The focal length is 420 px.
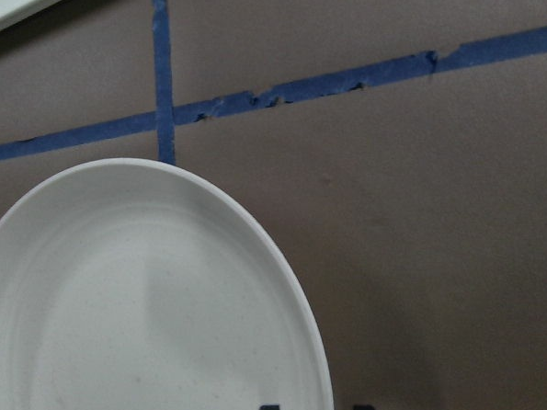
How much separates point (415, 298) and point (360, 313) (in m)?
0.022

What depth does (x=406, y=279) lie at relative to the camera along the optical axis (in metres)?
0.165

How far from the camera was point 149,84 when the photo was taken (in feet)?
0.716

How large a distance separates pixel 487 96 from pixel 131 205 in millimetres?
161

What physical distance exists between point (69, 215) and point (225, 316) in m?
0.096

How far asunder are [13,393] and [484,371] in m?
0.229

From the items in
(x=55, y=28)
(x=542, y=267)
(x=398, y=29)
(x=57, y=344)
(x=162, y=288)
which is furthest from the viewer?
(x=55, y=28)

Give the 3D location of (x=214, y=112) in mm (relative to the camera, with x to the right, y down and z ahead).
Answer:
(-28, -44, 203)

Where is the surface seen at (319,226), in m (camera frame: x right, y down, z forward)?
(0.019, 0.009, 0.180)

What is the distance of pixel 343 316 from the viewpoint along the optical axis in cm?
17.3

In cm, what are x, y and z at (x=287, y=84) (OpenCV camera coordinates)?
(0.6, -5.4, 19.0)

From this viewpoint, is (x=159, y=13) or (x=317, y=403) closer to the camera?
(x=317, y=403)

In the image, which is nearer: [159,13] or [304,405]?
[304,405]

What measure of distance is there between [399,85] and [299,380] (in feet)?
0.412

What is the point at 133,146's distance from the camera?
21.9 cm

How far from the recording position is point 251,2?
0.655ft

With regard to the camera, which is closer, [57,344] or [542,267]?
[542,267]

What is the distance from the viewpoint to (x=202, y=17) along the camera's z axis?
209 mm

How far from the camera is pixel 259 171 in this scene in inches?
7.54

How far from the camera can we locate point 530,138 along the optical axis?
0.153 meters

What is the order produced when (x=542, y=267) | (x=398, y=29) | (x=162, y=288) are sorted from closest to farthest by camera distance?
(x=542, y=267) → (x=398, y=29) → (x=162, y=288)

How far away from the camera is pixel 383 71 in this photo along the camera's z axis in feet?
0.573
